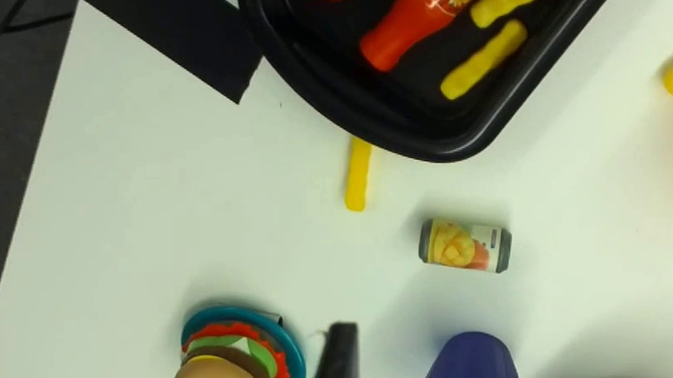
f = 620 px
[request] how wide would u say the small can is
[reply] Something like 26 mm.
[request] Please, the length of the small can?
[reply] It's about 53 mm long.
